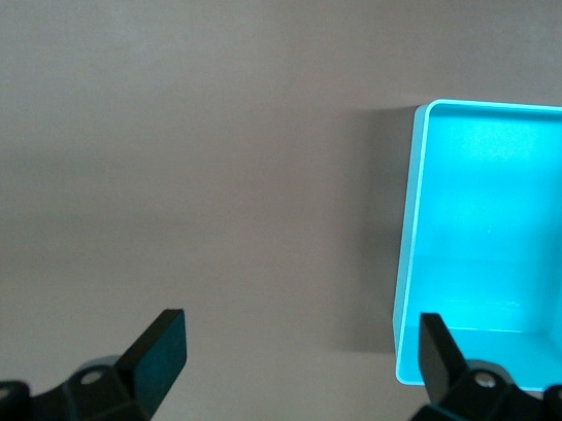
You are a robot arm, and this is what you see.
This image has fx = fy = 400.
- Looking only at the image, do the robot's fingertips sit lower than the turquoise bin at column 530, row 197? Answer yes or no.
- Yes
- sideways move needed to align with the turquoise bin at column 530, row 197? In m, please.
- Right by 0.267 metres
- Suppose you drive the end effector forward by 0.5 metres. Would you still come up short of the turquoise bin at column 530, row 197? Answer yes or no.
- No
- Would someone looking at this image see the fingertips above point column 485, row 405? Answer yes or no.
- Yes
